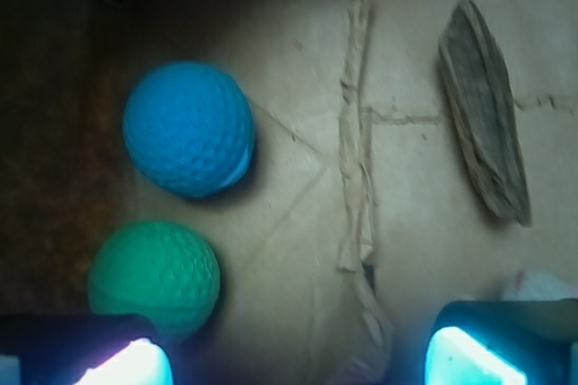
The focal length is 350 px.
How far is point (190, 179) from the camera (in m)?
0.10
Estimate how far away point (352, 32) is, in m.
0.12
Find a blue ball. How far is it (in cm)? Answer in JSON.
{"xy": [187, 127], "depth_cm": 9.6}
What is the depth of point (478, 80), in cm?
9.8
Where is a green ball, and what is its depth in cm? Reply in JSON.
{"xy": [154, 276], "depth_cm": 9.9}
